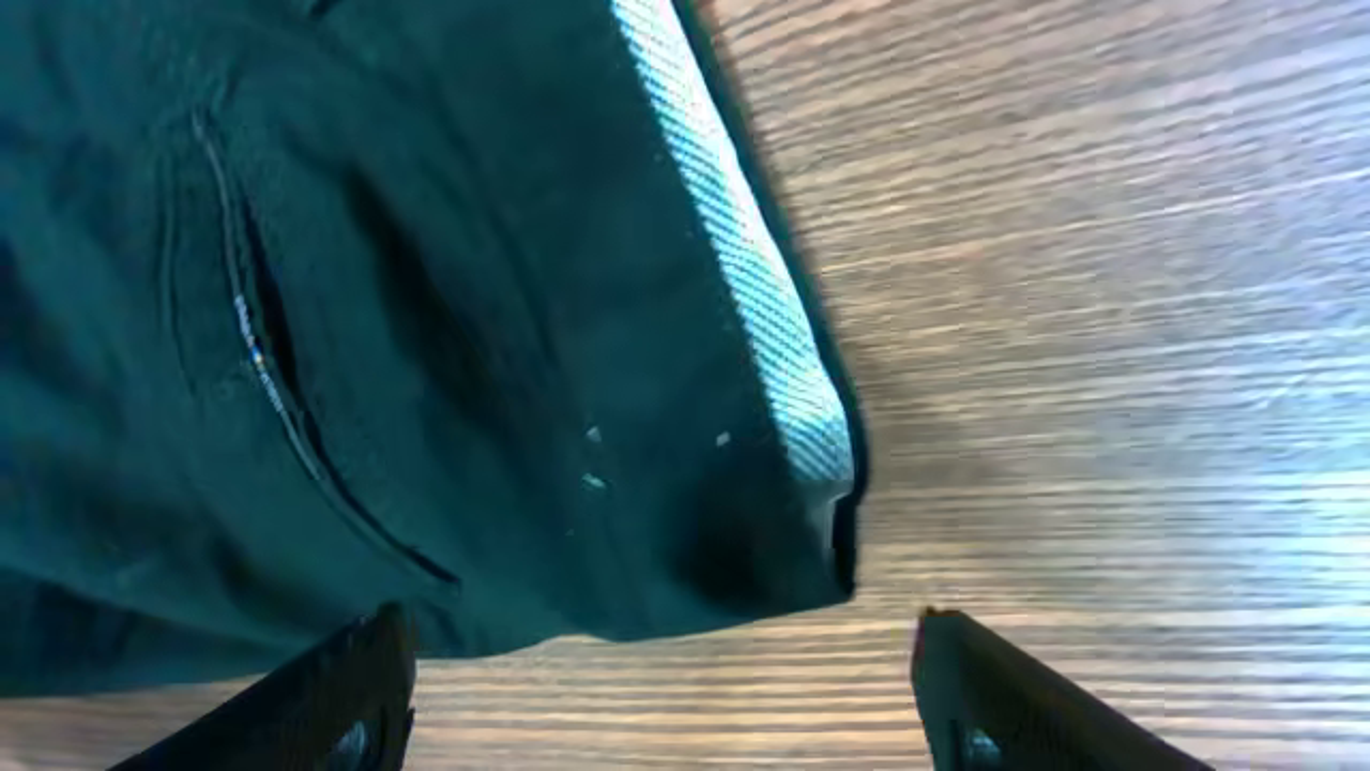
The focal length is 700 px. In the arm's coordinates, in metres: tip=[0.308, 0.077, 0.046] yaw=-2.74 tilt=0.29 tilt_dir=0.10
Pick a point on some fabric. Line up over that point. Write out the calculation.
Fabric: at (420, 367)
Going straight down, the gripper lands at: (753, 462)
Error right in the image: about -0.080 m
Error up in the image: about 0.013 m
Image right, in the arm's axes = (cos(yaw), sin(yaw)) = (cos(-2.74), sin(-2.74)) = (-0.920, -0.391)
Image up, in the arm's axes = (-sin(yaw), cos(yaw)) = (0.391, -0.920)
Move = error right * image right + error up * image up = -0.080 * (-0.920, -0.391) + 0.013 * (0.391, -0.920) = (0.079, 0.019) m
Goal = tip + move = (0.308, 0.077) + (0.079, 0.019) = (0.387, 0.096) m
Distance to move = sqrt(0.079^2 + 0.019^2) = 0.081 m
Lined up before moving (within 0.02 m)? 0.081 >= 0.02, so no
